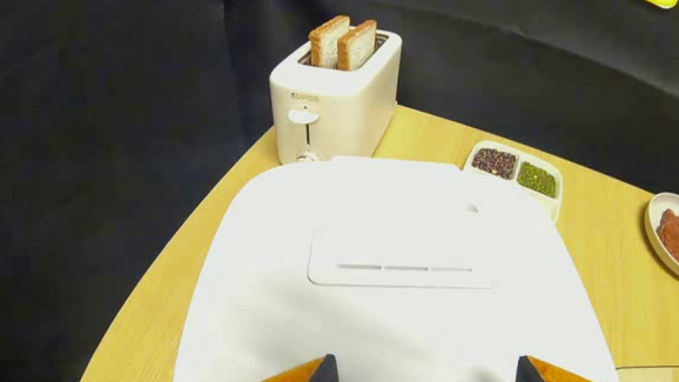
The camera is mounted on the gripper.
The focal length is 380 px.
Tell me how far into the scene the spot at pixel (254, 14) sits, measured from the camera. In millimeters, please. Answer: About 647 mm.
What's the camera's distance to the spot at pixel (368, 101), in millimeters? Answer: Somewhere near 420 mm.
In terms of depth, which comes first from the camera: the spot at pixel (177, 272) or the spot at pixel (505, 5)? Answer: Going with the spot at pixel (177, 272).
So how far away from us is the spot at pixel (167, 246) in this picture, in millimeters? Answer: Close to 432 mm.
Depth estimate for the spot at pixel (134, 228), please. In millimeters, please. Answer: Somewhere near 763 mm.
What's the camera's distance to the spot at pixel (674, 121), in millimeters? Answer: 470 mm from the camera.
